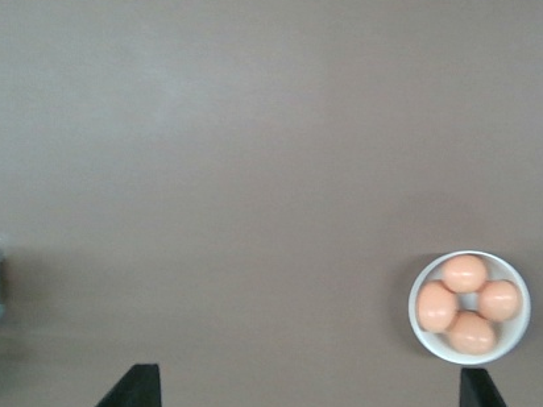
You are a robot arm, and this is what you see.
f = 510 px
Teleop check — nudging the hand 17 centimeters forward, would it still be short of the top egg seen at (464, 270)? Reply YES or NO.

YES

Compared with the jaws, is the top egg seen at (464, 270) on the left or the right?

Should be right.

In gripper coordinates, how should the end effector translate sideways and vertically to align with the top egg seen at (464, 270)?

You'd move 13.1 centimeters to the right and 5.9 centimeters down.

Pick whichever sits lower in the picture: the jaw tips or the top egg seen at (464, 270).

In the picture, the jaw tips appear lower than the top egg seen at (464, 270).

